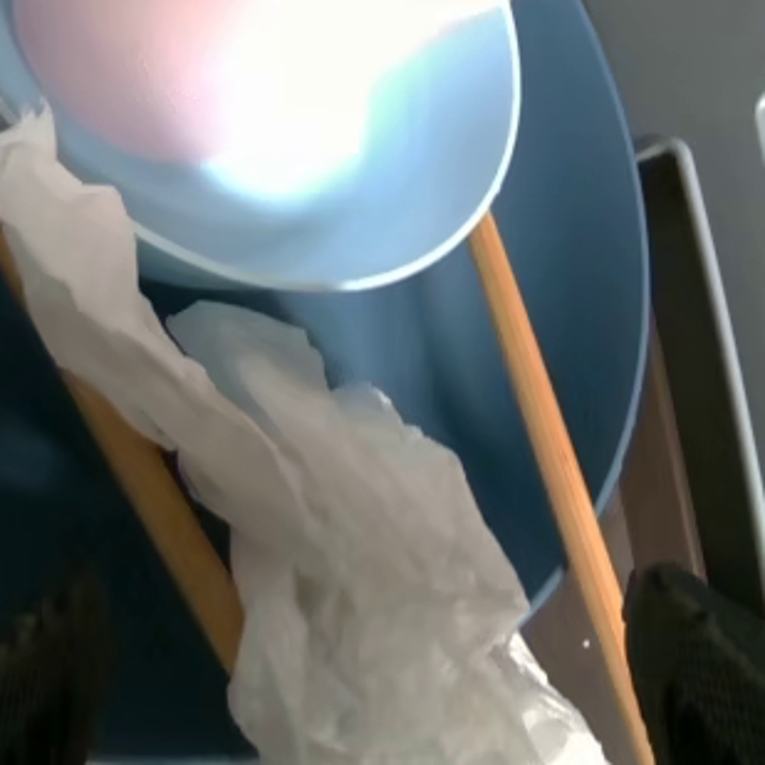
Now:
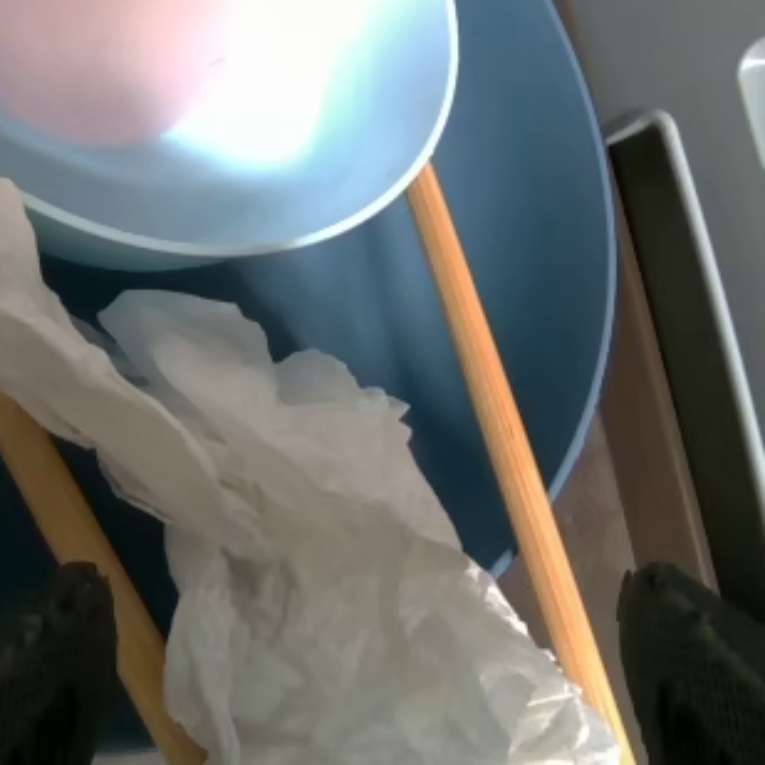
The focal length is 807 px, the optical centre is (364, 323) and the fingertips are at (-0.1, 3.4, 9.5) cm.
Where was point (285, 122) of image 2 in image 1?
[323, 159]
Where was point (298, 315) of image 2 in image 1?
[333, 339]
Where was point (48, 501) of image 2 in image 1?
[150, 499]
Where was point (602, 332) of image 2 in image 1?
[638, 356]
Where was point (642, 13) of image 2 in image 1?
[664, 45]
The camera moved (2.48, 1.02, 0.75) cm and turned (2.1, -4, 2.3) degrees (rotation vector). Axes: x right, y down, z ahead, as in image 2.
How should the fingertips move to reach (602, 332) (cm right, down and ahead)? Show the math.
Match in image 1: (638, 356)
Lens distortion: small
Corrected for the turn = (638, 356) rotated by (-2.1, 4, -2.3) degrees = (705, 374)
Parallax in x = 705 - 602 = 103 px
Pixels from centre = 705 - 364 = 341 px
Depth = (focal length * move right - pixels from centre * move ahead) / parallax = (807 * 2.48 - 341 * 0.75) / 103 = (2001.36 - 255.75) / 103 = 1745.61 / 103 = 16.9 cm
Right of the camera = (x - centre x) * depth / focal length = (602 - 364) * 16.9 / 807 = 5.0 cm
Down from the camera = (y - centre y) * depth / focal length = (332 - 323) * 16.9 / 807 = 0.2 cm
Offset = (right, down, depth) - fingertips = (5.0, 0.2, 16.9) - (-0.1, 3.4, 9.5) = (5.1, -3.2, 7.4) cm
Between the fingers? no
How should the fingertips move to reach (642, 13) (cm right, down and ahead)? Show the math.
Match in image 1: (664, 45)
Lens distortion: small
Corrected for the turn = (664, 45) rotated by (-2.1, 4, -2.3) degrees = (715, 57)
Parallax in x = 715 - 642 = 73 px
Pixels from centre = 715 - 364 = 351 px
Depth = (focal length * move right - pixels from centre * move ahead) / parallax = (807 * 2.48 - 351 * 0.75) / 73 = (2001.36 - 263.25) / 73 = 1738.11 / 73 = 23.8 cm
Right of the camera = (x - centre x) * depth / focal length = (642 - 364) * 23.8 / 807 = 8.2 cm
Down from the camera = (y - centre y) * depth / focal length = (13 - 323) * 23.8 / 807 = -9.1 cm
Offset = (right, down, depth) - fingertips = (8.2, -9.1, 23.8) - (-0.1, 3.4, 9.5) = (8.3, -12.5, 14.3) cm
Between the fingers? no
